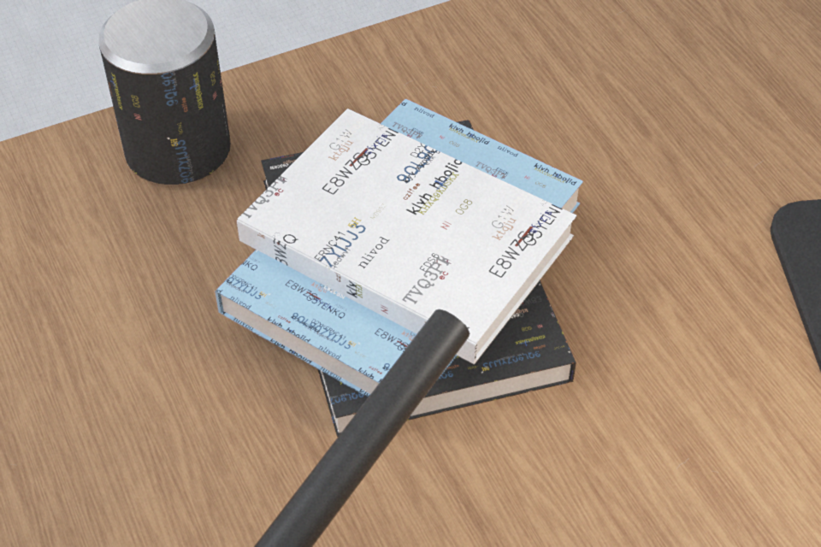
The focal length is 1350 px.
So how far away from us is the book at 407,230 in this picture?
0.820 m
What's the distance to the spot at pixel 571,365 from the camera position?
0.812 m
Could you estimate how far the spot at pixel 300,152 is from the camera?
0.920 m
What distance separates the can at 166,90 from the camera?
0.857 m
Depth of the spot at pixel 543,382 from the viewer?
0.819 m
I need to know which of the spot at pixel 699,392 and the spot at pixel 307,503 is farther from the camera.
the spot at pixel 699,392
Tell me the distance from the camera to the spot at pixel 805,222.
0.893 m
